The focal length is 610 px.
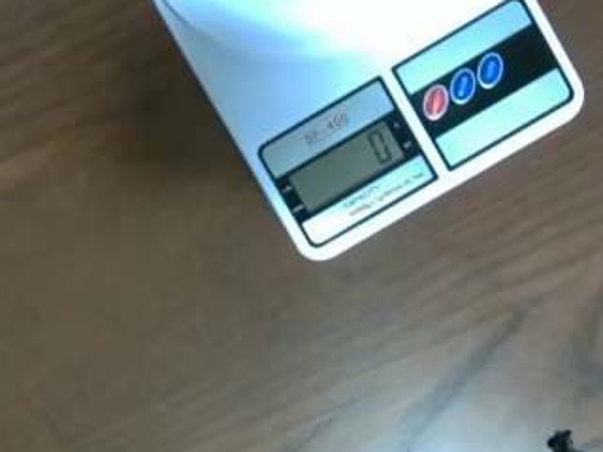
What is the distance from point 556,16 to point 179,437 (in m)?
0.278

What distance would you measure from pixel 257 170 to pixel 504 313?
0.136m

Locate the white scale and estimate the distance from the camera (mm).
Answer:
(407, 119), 291 mm

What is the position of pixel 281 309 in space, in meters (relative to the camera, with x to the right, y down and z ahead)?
(-0.010, 0.042, 0.301)

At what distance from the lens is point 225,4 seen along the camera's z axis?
28.0cm

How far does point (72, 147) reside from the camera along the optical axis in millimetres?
315

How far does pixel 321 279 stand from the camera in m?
0.302

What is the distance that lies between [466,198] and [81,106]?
201 millimetres

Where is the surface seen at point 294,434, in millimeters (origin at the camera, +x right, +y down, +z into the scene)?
(-4, 102, 294)

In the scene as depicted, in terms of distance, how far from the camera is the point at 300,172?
289mm

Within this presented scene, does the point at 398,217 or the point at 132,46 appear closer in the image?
the point at 398,217

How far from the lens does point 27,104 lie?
1.044 ft

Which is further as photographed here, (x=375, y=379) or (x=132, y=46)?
(x=132, y=46)

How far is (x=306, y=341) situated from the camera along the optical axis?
0.981 feet

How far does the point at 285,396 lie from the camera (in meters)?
0.296

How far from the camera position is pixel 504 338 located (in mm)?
296

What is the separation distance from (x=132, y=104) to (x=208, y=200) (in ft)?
0.211
